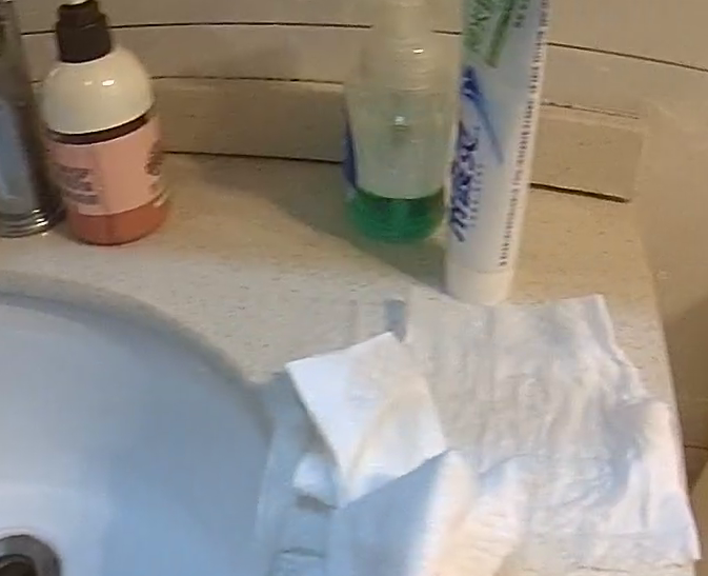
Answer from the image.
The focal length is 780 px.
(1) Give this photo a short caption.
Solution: Bathroom counter beside a sink
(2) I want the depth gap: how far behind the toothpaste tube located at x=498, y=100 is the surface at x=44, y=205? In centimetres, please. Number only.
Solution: 11.1
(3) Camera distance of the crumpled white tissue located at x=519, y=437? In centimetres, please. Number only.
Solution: 30.4
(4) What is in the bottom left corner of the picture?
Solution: It is part of a white sink basin, with its drain showing.
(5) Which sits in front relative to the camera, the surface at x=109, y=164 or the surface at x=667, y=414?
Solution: surface at x=667, y=414
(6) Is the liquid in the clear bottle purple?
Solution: No, the liquid in the clear bottle is green.
